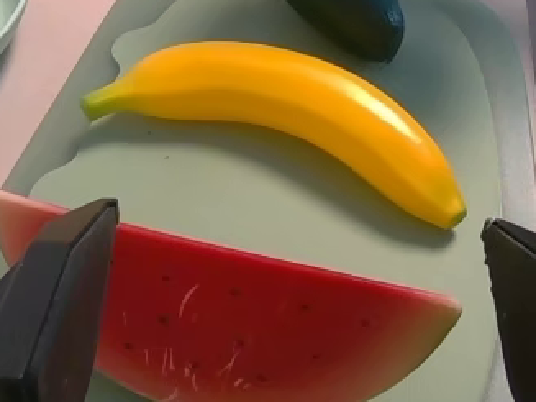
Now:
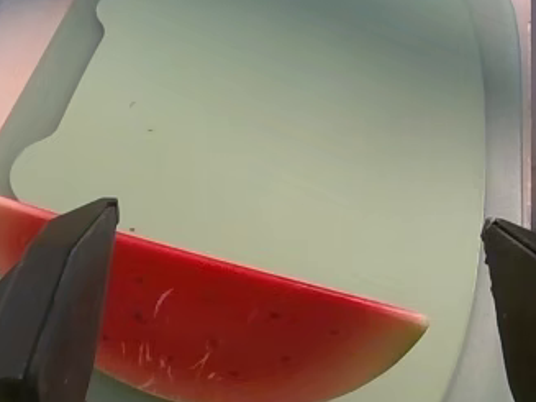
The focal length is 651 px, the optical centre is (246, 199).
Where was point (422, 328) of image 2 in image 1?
[456, 313]
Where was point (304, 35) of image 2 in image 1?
hidden
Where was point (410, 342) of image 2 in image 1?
[445, 329]
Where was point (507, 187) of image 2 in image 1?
[521, 210]
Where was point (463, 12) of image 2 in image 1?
[465, 51]
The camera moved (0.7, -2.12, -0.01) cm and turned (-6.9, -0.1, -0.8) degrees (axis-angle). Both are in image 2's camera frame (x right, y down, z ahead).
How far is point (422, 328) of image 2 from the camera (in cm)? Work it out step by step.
Match in image 1: (456, 313)
Lens distortion: small
Without the rotation = (456, 313) rotated by (6.9, 0.1, 0.8) degrees = (453, 236)
Parallax in y = 236 − 328 = -92 px
Pixels from centre = 236 − 199 = 37 px
Depth = (focal length × move down − pixels from centre × move ahead) / parallax = (651 × (-2.12) − 37 × (-0.01)) / (-92) = (-1380.12 − (-0.37)) / (-92) = -1379.75 / (-92) = 15.0 cm
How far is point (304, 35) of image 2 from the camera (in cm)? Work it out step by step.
Match in image 1: hidden, so can't triangulate
Depth ≈ 31.5 cm
